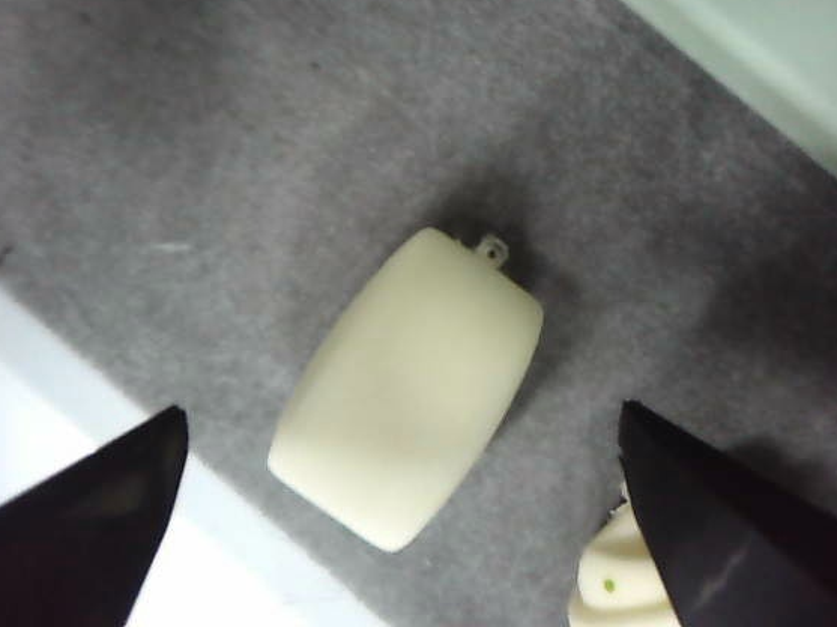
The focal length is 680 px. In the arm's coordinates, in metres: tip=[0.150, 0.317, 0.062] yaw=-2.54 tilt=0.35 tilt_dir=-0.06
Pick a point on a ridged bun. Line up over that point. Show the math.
Ridged bun: pixel (631, 590)
Going straight down, the gripper lands at: (408, 426)
Offset right in the picture ≈ 0.042 m
Offset up in the picture ≈ -0.038 m
Picture right, in the arm's axes = (cos(yaw), sin(yaw)) = (cos(-2.54), sin(-2.54)) = (-0.824, -0.566)
Picture up, in the arm's axes = (-sin(yaw), cos(yaw)) = (0.566, -0.824)
Move = offset right × picture right + offset up × picture up = 0.042 × (-0.824, -0.566) + (-0.038) × (0.566, -0.824) = (-0.056, 0.008) m
Target = tip + move = (0.150, 0.317) + (-0.056, 0.008) = (0.094, 0.325) m
Distance to move = √((-0.056)² + 0.008²) = 0.057 m
Already lined up (within 0.02 m)? 0.057 ≥ 0.02, so no
